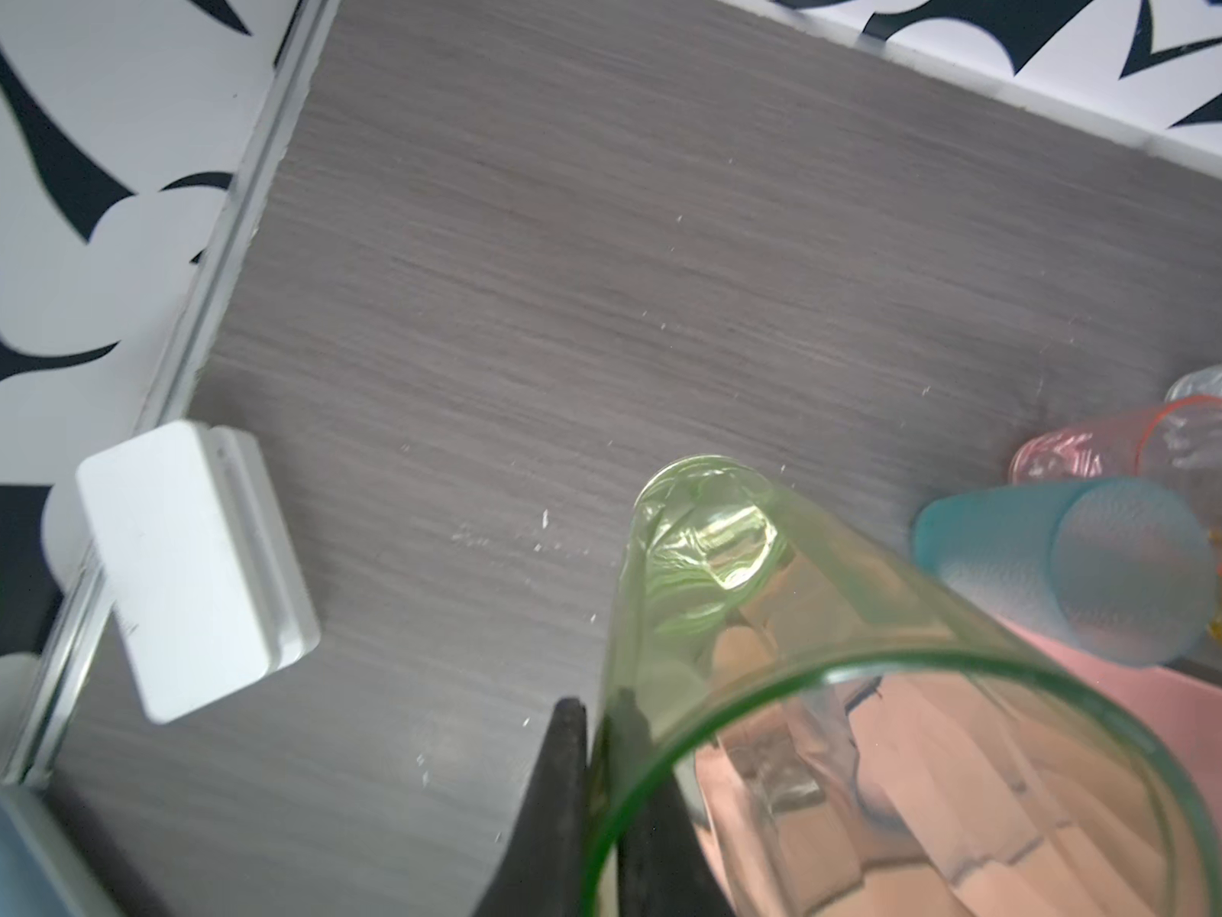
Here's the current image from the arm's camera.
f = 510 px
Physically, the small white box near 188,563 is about 5.5 inches in length.
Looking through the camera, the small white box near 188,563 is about 10.8 inches away.
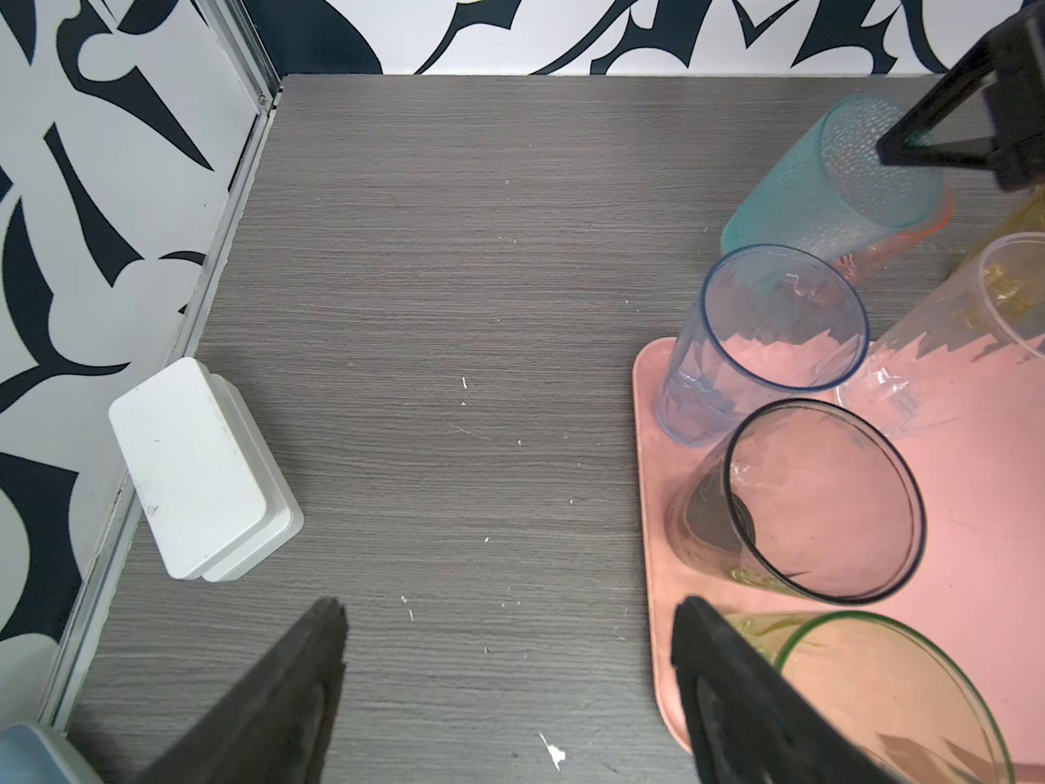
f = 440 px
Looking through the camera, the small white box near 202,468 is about 11.6 inches away.
